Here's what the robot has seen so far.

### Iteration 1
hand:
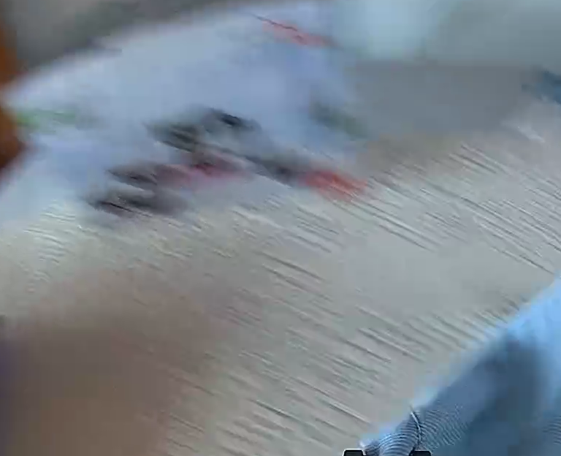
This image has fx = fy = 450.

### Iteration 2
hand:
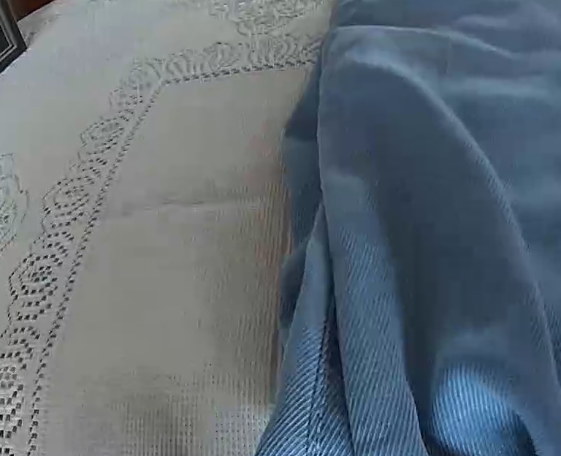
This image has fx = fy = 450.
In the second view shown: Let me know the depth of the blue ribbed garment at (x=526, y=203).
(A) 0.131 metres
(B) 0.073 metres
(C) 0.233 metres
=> (A)
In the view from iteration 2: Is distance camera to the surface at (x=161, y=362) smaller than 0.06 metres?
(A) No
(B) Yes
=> (A)
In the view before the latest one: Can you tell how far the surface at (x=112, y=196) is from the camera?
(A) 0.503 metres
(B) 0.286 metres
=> (B)
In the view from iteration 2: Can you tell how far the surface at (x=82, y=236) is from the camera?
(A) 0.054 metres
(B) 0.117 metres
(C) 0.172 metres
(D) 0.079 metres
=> (C)
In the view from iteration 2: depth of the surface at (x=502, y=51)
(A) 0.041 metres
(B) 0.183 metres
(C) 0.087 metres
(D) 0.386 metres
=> (B)
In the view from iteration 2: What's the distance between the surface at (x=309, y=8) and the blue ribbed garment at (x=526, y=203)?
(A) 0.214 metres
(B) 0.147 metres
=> (A)
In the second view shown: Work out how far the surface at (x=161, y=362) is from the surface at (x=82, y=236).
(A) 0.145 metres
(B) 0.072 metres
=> (B)
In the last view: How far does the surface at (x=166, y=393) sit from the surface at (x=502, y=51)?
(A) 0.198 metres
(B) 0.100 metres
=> (A)
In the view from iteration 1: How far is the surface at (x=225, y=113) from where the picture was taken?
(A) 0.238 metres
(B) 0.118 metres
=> (A)
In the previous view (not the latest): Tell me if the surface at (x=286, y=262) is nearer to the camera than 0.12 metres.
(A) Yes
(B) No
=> (B)
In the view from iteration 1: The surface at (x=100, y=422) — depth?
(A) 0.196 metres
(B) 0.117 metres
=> (A)
